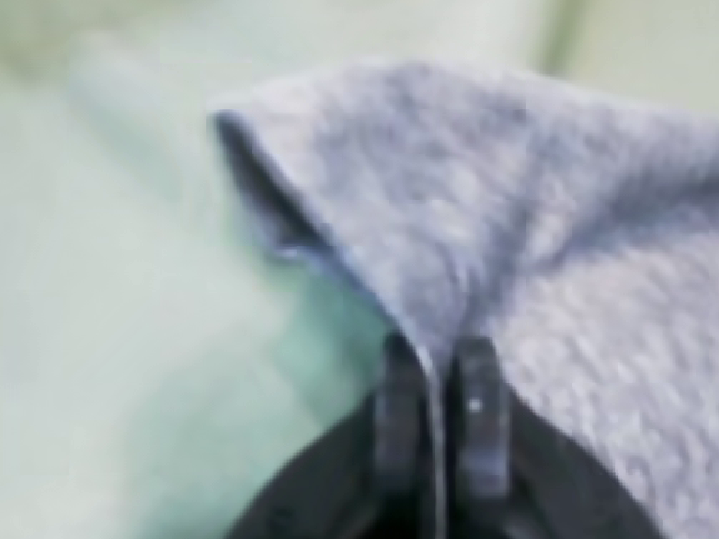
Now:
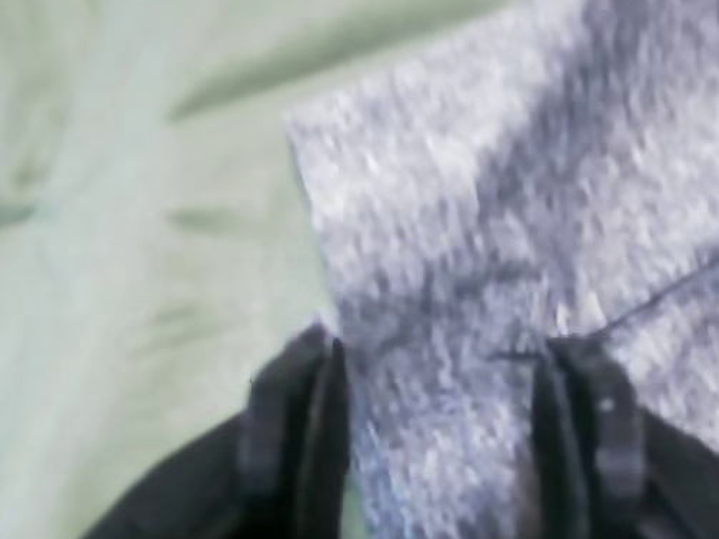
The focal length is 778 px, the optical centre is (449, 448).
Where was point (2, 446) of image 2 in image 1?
out of view
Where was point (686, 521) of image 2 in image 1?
on the gripper
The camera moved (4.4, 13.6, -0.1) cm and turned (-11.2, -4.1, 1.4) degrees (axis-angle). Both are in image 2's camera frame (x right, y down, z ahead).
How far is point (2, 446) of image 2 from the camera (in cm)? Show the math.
Match in image 1: out of view, so can't triangulate
Estimated depth ≈ 16.1 cm
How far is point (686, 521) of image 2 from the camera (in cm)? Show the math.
Match in image 1: it moves with the camera, so can't triangulate
Estimated depth ≈ 7.7 cm
